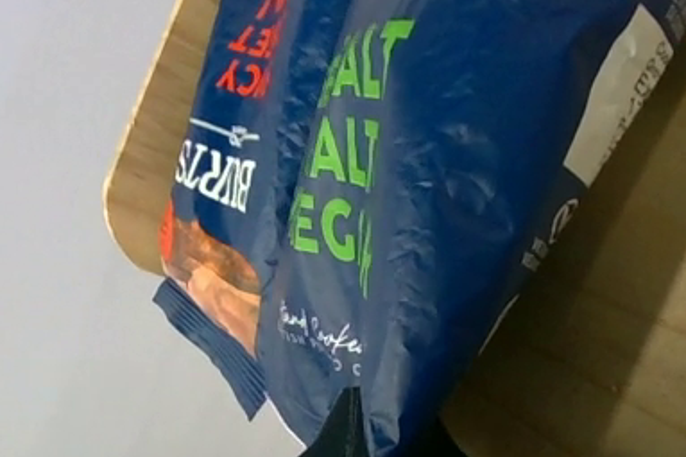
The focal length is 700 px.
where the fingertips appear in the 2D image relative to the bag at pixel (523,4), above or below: below
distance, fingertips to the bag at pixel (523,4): 8 centimetres
